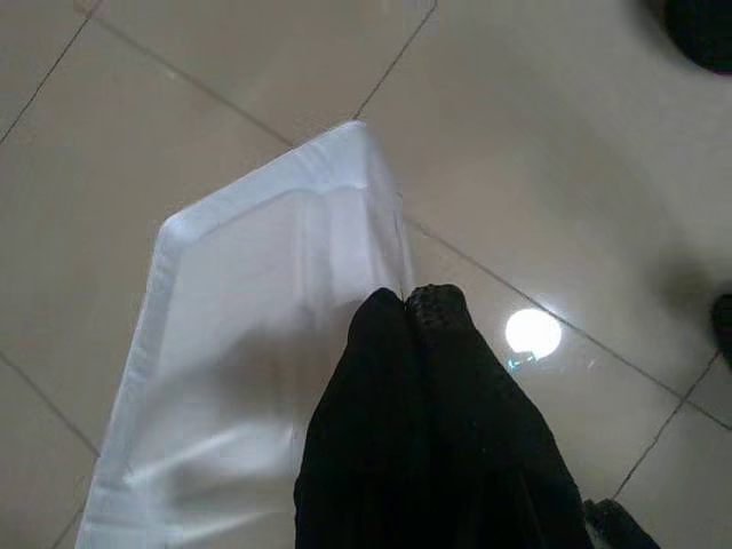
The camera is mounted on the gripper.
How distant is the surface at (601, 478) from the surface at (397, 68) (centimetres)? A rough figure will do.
Approximately 63 centimetres.
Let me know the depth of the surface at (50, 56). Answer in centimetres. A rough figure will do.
Approximately 86 centimetres.
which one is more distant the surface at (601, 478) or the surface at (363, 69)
The surface at (363, 69).
